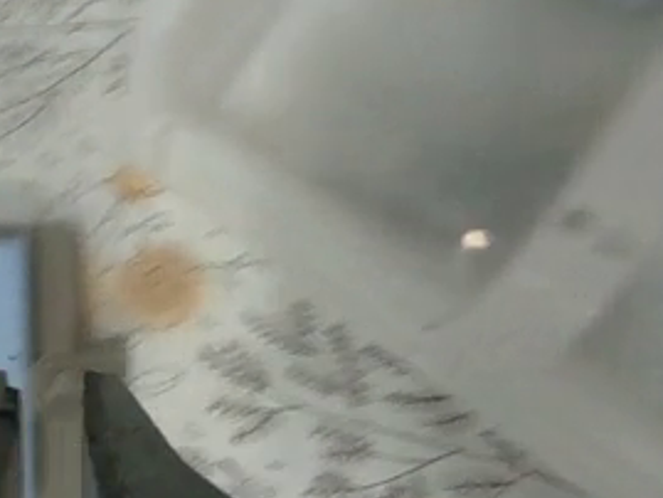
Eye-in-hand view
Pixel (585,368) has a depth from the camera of 329 mm.
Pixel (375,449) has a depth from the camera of 344 mm.
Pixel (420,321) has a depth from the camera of 297 mm.
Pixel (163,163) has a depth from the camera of 313 mm.
